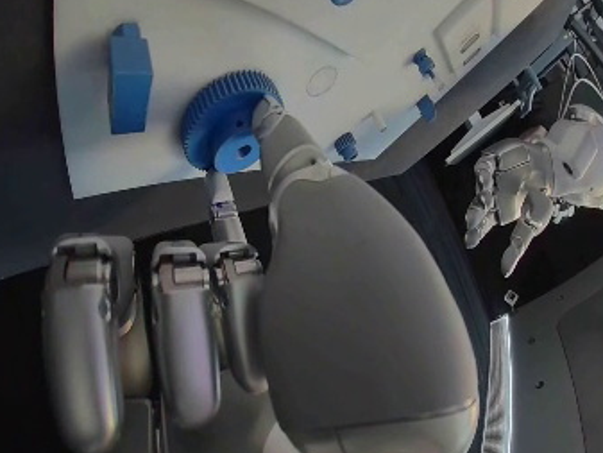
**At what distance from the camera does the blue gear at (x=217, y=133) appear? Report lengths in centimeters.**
12

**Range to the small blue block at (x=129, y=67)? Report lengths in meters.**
0.06

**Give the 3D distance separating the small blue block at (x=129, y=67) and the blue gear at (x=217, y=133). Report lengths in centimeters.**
6

